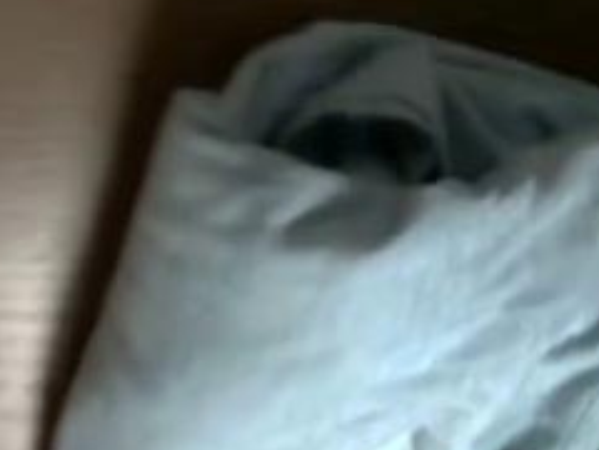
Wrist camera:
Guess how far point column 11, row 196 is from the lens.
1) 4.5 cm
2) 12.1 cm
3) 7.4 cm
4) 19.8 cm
4
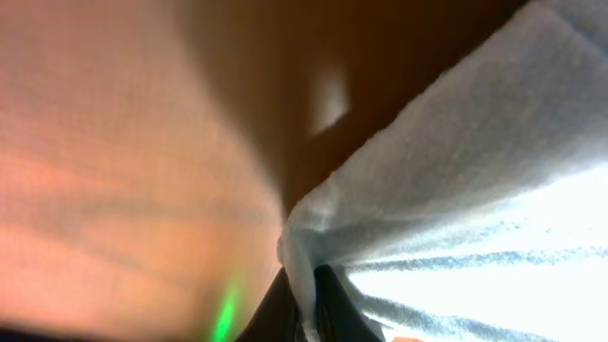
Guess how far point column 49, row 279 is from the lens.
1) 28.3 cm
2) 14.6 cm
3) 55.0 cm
2
